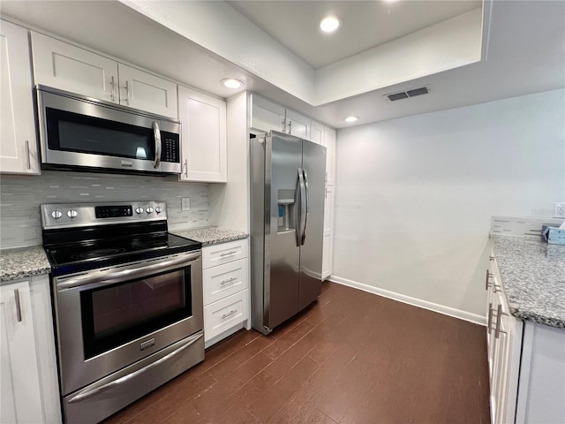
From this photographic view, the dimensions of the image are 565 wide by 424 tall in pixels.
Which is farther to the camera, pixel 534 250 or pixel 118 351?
pixel 534 250

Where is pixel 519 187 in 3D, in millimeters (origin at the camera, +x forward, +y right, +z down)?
(2174, 2186, -224)

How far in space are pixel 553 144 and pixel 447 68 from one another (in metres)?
1.31

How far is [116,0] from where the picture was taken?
1.08m

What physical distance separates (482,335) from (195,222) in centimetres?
297

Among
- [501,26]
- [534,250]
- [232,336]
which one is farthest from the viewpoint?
[232,336]

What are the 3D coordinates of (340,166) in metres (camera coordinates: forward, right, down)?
(3.29, 0.81, -0.64)

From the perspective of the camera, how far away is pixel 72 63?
1.41 m

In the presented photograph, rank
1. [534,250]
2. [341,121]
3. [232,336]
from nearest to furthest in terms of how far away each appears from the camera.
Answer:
[534,250]
[232,336]
[341,121]

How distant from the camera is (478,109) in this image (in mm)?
2307

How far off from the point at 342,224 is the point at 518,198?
5.86 ft

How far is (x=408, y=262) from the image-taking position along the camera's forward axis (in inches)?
110

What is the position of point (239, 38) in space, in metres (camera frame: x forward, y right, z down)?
(1.65, -0.30, -1.21)

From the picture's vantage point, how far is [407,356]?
6.29 ft

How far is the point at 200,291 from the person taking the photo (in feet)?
5.86

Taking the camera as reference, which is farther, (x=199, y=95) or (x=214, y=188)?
(x=214, y=188)

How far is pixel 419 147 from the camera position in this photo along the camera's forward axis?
8.70 ft

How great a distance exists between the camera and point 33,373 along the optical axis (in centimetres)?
114

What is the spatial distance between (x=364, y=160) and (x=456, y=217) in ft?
3.99

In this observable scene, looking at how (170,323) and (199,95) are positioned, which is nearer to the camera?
(170,323)

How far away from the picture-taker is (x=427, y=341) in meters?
2.10

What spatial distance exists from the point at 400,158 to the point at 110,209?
2937 millimetres

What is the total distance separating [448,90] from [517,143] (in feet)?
2.84
